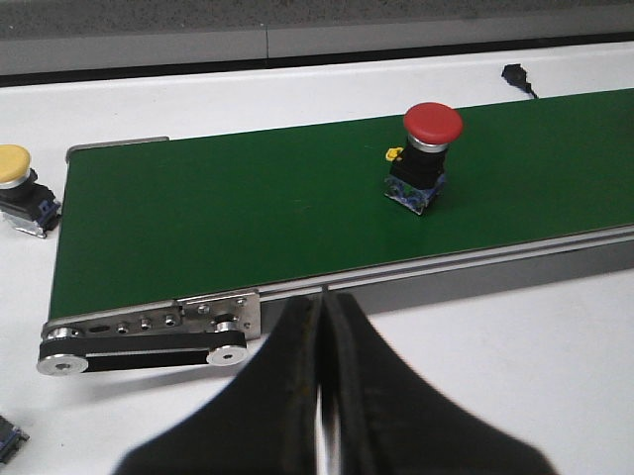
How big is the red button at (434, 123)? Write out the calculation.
Real span ≈ 3.5 cm
Edge pixels: (404, 123), (462, 123)
Apparent span = 462 - 404 = 58 px
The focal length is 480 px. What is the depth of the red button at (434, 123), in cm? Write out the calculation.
Distance from the camera = focal length × real span / apparent span = 480 × 3.5 / 58 = 29.0 cm
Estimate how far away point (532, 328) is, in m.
0.38
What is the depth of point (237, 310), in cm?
32.8
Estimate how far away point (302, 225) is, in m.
0.35
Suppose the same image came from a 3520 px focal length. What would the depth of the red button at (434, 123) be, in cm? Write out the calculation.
Distance from the camera = focal length × real span / apparent span = 3520 × 3.5 / 58 = 212.4 cm
